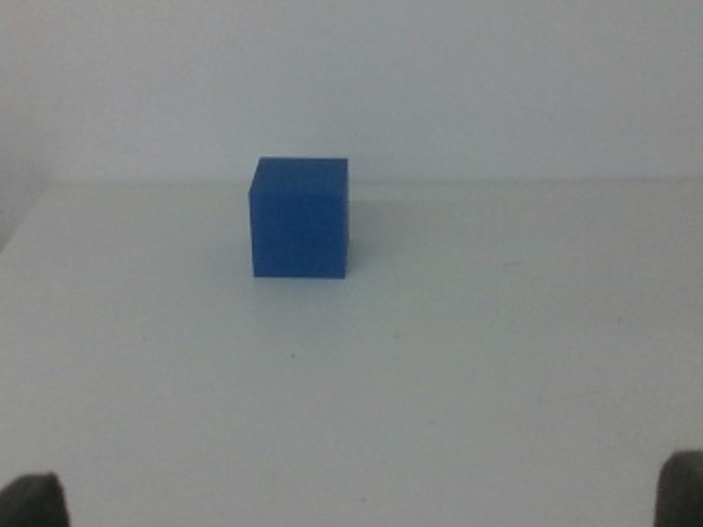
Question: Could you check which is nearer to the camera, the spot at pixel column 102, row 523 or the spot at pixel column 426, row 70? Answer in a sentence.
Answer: Comparing how far the spot at pixel column 102, row 523 and the spot at pixel column 426, row 70 are from the camera, the nearer is the spot at pixel column 102, row 523.

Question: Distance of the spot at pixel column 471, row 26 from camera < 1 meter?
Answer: Yes

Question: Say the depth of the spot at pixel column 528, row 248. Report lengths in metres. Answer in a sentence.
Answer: Relative to the camera, the spot at pixel column 528, row 248 sits at a depth of 0.565 meters.

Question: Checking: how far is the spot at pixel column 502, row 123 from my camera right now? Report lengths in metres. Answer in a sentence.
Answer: The camera depth at the spot at pixel column 502, row 123 is 0.637 meters.

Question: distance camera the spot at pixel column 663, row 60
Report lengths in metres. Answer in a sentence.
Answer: In camera coordinates, the spot at pixel column 663, row 60 has a depth of 0.616 meters.

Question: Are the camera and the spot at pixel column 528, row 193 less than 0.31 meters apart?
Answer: No

